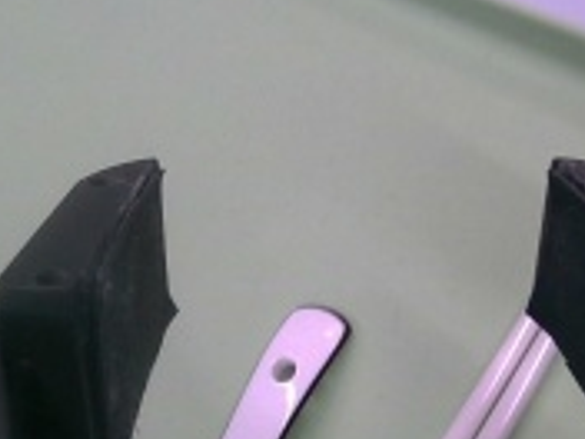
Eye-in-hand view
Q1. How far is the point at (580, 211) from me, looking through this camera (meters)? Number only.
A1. 0.097

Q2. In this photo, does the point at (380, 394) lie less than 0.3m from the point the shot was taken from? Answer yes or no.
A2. yes

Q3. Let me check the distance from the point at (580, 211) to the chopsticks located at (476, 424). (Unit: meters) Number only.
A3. 0.076

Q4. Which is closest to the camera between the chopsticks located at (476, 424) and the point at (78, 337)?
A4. point at (78, 337)

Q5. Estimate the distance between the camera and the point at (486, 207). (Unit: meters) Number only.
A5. 0.180

